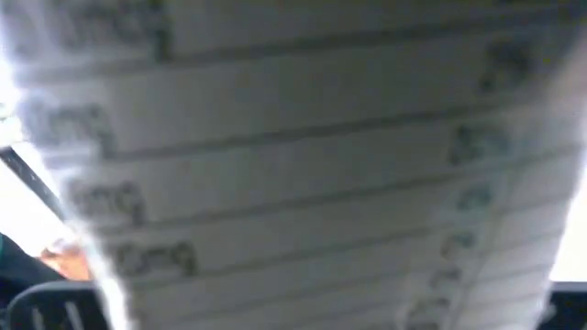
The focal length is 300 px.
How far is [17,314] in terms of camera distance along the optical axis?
38 mm

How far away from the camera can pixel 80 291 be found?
0.035 m
